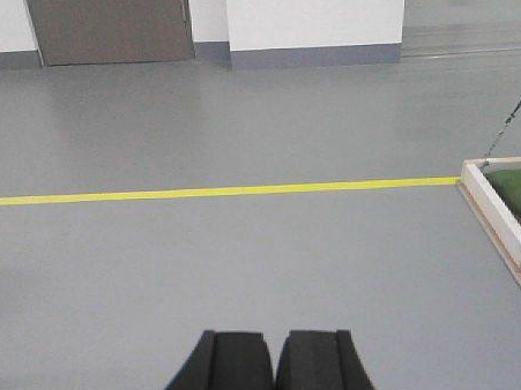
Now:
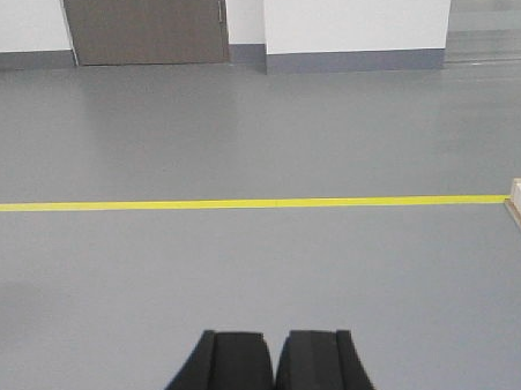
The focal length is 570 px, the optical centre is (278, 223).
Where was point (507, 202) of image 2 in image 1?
[459, 182]
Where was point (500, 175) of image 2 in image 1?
[453, 159]
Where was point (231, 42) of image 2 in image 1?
[195, 40]
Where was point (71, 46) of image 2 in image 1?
[36, 47]
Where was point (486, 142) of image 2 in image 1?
[441, 129]
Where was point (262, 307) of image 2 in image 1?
[233, 285]
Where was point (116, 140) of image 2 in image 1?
[85, 136]
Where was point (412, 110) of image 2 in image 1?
[372, 101]
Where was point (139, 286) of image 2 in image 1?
[113, 271]
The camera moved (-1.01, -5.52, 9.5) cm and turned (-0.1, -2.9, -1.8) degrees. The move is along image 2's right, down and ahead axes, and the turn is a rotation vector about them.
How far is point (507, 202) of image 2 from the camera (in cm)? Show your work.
Match in image 1: (459, 182)
Lens distortion: small
Corrected for the turn = (459, 182) rotated by (0.1, 2.9, 1.8) degrees = (493, 187)
Shift in y = 187 - 202 = -15 px
Pixels from centre = 187 - 223 = -36 px
Depth = (focal length × move down - pixels from centre × move ahead) / shift = (570 × (-5.52) - (-36) × 9.5) / (-15) = (-3146.4 - (-342)) / (-15) = -2804.4 / (-15) = 187.0 cm
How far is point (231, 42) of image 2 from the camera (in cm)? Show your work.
Match in image 1: (195, 40)
Lens distortion: small
Corrected for the turn = (195, 40) rotated by (0.1, 2.9, 1.8) degrees = (230, 38)
Shift in y = 38 - 42 = -4 px, too small to triangulate
Estimated depth ≈ 336.3 cm
